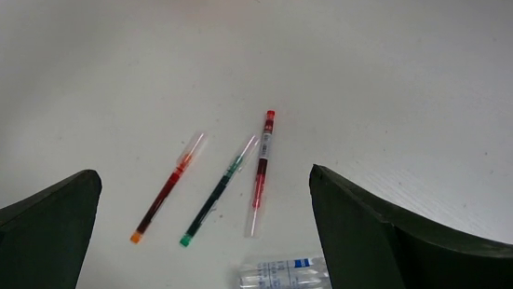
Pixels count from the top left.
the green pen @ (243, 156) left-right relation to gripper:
Right.
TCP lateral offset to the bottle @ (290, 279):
Right 7.2 centimeters.
